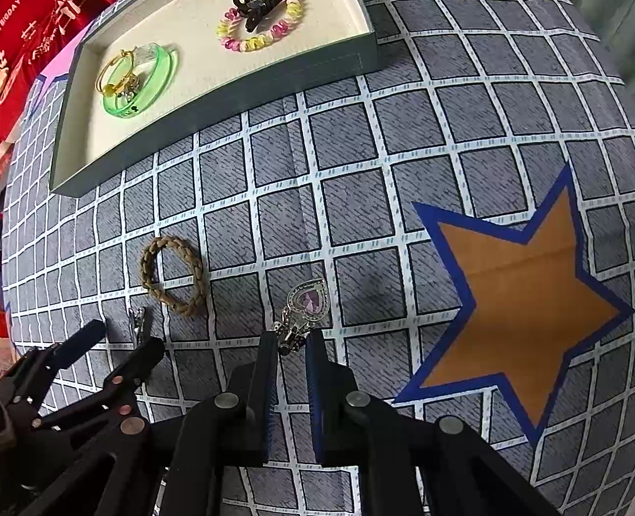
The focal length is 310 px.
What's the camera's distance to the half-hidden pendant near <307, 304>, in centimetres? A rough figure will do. 12 centimetres
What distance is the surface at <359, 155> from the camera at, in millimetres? 159 millimetres
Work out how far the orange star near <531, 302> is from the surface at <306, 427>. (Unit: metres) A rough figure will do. 0.14 metres
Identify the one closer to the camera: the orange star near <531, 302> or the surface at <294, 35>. The orange star near <531, 302>
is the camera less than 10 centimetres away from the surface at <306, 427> No
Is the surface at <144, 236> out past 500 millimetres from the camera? No
